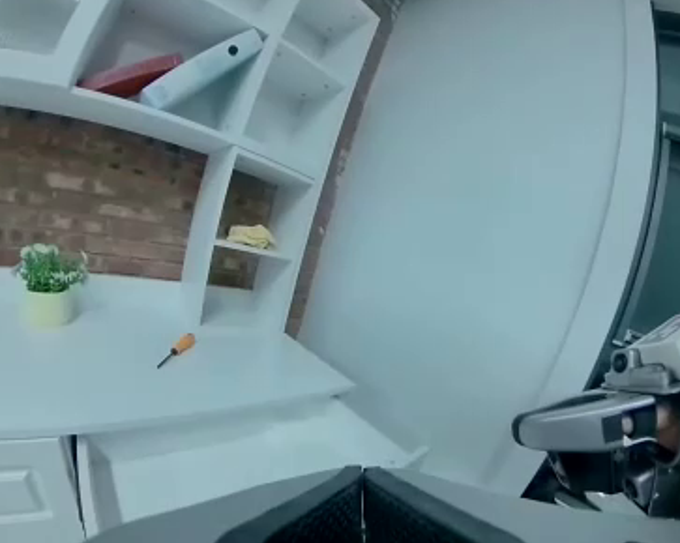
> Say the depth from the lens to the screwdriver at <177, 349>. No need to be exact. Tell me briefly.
The depth of the screwdriver at <177, 349> is 579 mm.
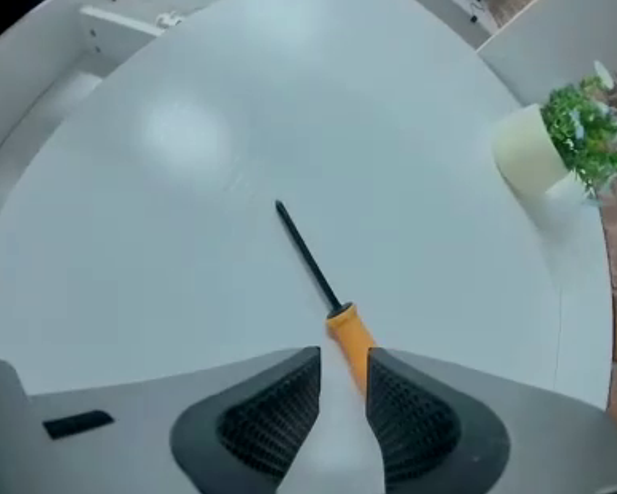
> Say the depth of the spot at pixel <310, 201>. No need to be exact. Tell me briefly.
The depth of the spot at pixel <310, 201> is 157 mm.
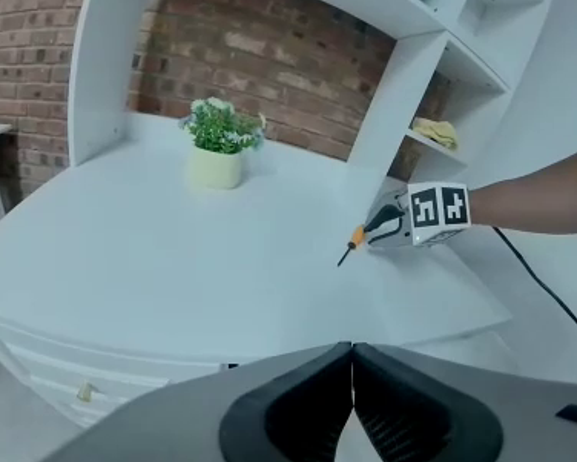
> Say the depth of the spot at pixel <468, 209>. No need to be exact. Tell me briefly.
The depth of the spot at pixel <468, 209> is 261 mm.
